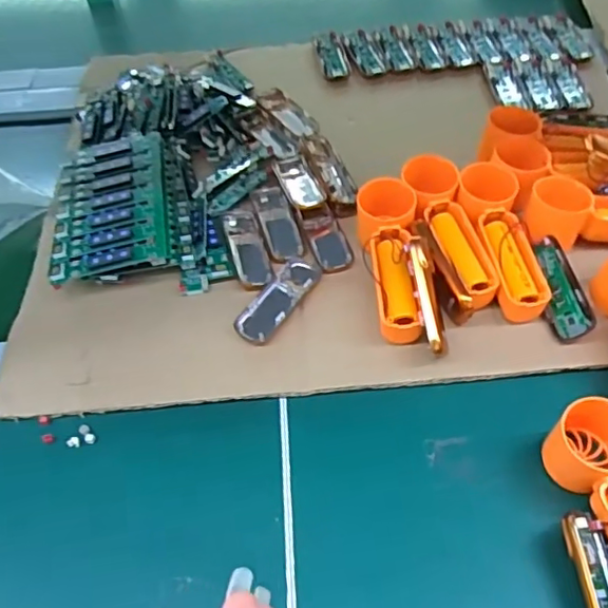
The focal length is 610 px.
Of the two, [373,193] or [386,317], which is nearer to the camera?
[386,317]

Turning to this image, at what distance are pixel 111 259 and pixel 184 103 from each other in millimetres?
212

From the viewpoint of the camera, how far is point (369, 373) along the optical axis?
41.0cm

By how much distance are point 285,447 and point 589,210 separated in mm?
279

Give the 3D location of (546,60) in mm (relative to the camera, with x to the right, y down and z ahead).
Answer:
(244, -245, 619)

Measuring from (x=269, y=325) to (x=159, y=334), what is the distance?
0.079m

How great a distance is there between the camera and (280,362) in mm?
421

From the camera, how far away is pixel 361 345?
1.394 feet

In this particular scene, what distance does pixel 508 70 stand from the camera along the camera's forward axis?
2.016 feet

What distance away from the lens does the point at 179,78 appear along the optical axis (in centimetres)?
59.5

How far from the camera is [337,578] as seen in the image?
0.334 meters

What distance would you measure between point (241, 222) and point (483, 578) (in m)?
0.311

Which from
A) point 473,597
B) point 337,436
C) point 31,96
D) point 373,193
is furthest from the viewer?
point 31,96

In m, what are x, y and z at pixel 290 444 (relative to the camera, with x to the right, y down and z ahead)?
(-0.008, 0.090, 0.386)

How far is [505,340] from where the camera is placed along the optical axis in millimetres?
418

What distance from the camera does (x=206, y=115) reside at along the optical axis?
568 mm

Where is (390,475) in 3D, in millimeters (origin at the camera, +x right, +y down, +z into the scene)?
(53, 105, 370)

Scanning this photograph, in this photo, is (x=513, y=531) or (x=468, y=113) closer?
(x=513, y=531)

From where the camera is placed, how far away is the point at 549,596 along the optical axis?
32.5 cm

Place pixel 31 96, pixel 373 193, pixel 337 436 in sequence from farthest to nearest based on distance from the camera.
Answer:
pixel 31 96 → pixel 373 193 → pixel 337 436

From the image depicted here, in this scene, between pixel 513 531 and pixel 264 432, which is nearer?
pixel 513 531

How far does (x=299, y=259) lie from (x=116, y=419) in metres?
0.177

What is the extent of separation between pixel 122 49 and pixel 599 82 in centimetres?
69.0
